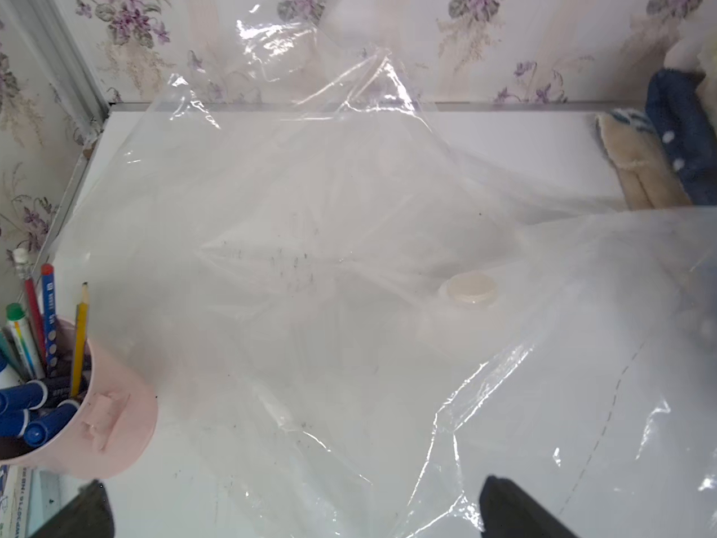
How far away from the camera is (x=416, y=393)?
345mm

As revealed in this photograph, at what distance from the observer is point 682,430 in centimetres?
35.7

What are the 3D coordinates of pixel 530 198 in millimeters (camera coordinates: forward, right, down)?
(474, 192, -74)

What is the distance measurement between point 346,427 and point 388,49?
0.430 m

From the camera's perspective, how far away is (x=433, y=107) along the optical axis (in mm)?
558

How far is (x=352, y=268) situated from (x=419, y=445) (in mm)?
171

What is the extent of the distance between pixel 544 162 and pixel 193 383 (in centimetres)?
47.3

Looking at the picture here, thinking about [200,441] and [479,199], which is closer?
[200,441]

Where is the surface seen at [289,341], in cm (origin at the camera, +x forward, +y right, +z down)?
(35.6, -6.8, 6.6)

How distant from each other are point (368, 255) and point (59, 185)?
17.06 inches

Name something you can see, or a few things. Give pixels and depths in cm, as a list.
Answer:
- vacuum bag [352,243]: 42.0 cm

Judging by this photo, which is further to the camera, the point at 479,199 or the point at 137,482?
the point at 479,199

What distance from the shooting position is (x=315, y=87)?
1.740ft

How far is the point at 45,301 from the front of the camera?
218 millimetres

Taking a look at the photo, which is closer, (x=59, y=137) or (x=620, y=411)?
(x=620, y=411)

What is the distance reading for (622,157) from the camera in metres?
0.508

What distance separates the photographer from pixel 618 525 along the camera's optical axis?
1.036 ft

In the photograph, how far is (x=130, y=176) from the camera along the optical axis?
0.443 metres
